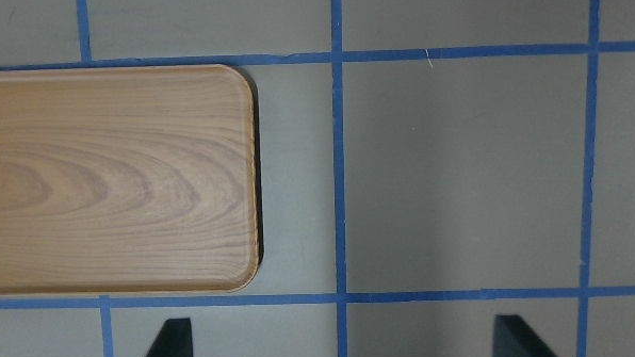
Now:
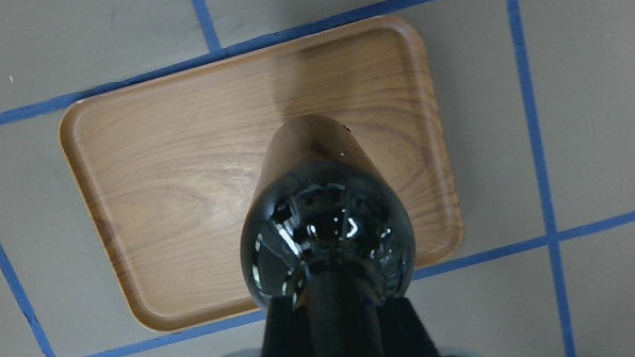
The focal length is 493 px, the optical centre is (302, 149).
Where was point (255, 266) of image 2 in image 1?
moved
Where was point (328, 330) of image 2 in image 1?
moved
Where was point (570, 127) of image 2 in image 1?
[372, 201]
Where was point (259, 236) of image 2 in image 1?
moved
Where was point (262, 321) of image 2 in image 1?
[68, 311]
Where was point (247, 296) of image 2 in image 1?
[58, 281]
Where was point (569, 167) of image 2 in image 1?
[367, 237]
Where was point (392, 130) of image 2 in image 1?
[218, 164]
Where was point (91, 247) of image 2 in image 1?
out of view
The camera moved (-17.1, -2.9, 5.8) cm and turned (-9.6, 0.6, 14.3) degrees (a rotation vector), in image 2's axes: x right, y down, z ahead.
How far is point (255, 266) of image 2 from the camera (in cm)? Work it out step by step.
Same point in image 1: it moved, so can't triangulate
Estimated depth ≈ 20.1 cm
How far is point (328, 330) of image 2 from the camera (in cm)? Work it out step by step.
Same point in image 1: it moved, so can't triangulate
Estimated depth ≈ 13.7 cm
